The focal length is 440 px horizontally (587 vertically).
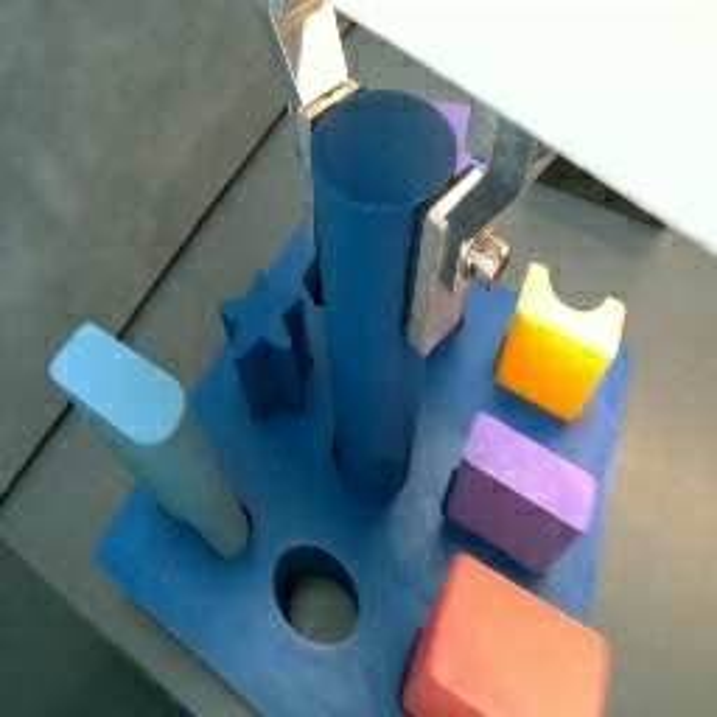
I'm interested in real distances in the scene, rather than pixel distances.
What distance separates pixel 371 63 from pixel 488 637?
50.1 cm

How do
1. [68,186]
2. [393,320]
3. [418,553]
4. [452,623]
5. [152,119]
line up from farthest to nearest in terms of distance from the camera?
[152,119]
[68,186]
[418,553]
[393,320]
[452,623]

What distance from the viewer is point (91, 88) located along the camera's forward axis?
1.113 feet

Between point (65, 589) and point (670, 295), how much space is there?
0.463 meters

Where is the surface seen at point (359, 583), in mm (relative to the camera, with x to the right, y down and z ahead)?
(5, 82, 215)

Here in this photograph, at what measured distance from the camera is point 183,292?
1.202 feet

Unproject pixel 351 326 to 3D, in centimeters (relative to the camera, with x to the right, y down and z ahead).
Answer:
(0.0, -0.9, 14.6)

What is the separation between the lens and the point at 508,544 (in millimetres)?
211

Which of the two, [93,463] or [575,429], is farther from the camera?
[93,463]

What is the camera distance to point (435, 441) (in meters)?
0.246

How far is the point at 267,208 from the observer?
406mm

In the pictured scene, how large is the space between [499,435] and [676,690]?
6.35 inches

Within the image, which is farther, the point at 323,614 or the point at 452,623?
the point at 323,614

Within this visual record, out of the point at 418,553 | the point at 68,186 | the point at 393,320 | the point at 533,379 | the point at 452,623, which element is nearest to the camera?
the point at 452,623

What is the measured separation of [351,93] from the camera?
0.137 metres

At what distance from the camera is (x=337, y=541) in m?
0.225

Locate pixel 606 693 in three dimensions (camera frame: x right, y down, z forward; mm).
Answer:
(139, 135, 235)

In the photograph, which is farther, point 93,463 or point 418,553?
point 93,463

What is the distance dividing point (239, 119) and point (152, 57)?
8.3 cm

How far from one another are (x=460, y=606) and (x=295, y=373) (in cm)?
13.8

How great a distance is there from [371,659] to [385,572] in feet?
0.099

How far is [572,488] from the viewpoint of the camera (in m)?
0.180

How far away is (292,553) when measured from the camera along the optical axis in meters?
0.232
